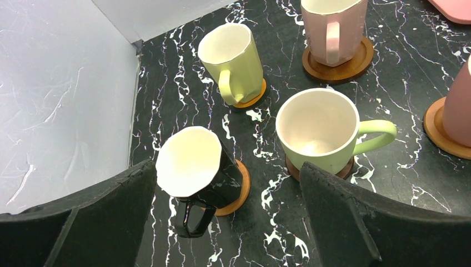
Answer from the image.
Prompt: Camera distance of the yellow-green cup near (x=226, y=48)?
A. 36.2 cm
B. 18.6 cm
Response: A

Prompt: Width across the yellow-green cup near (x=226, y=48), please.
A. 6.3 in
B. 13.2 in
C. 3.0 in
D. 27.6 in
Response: C

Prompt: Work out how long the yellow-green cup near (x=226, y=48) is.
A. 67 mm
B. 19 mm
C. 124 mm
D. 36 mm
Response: C

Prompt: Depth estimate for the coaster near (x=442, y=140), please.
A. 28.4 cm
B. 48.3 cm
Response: A

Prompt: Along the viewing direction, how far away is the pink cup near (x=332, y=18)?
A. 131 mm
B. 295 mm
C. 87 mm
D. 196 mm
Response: B

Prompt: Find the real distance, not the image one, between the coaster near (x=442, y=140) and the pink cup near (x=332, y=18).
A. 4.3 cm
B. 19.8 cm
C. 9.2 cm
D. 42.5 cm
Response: B

